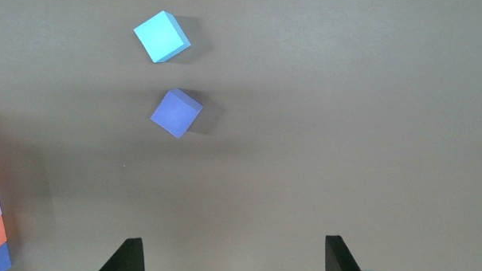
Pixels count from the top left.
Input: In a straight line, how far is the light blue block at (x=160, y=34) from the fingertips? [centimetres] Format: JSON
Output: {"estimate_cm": 41.8}
